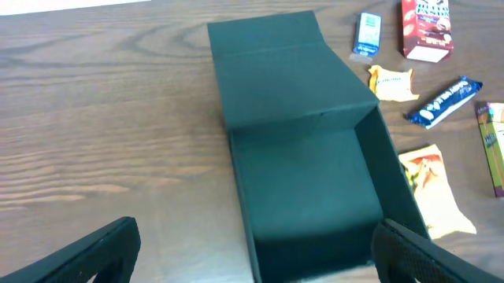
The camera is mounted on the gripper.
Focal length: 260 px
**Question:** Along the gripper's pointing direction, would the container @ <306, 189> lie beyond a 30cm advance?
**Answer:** no

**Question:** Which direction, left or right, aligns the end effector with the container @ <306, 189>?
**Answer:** Right for the container @ <306, 189>.

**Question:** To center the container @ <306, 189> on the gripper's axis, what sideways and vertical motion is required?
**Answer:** Go 7.5cm to the right and 14.9cm down.

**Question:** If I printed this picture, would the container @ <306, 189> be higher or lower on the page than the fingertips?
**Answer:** The container @ <306, 189> is higher in the picture.

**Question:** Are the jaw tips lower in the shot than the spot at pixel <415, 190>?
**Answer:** Yes.

